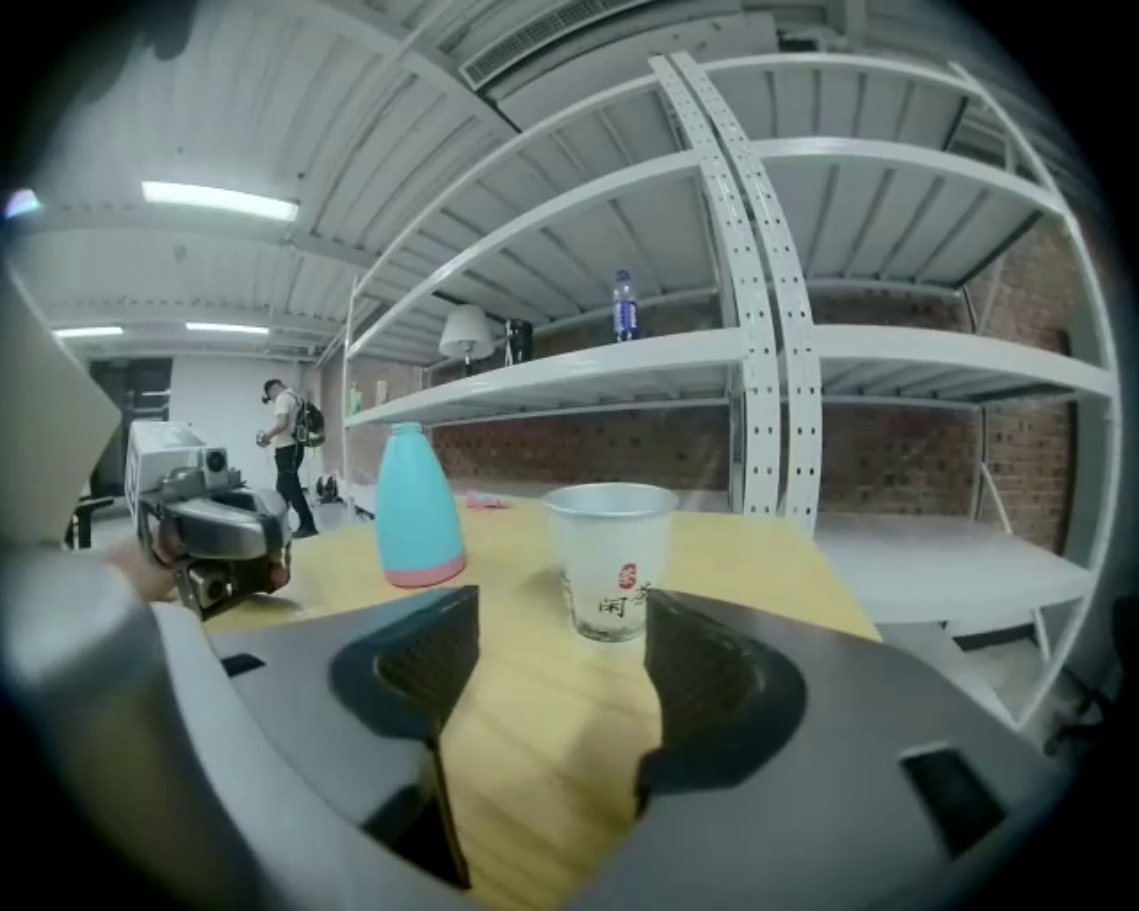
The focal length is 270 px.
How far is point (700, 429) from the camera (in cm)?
96.5
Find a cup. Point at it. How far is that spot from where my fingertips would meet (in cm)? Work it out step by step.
Where the fingertips would meet: at (547, 582), depth: about 10.7 cm
Cup: at (609, 561), depth: about 12.5 cm
Ahead = object depth - fingertip depth = 12.5 - 10.7 = 1.8 cm
Right of the fingertips: about 2.9 cm
Down from the fingertips: about -0.2 cm
Distance = sqrt(ahead^2 + right^2 + down^2) = sqrt(1.8^2 + 2.9^2 + (-0.2)^2) = 3.4 cm
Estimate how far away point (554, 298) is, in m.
1.00
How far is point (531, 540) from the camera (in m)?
0.33
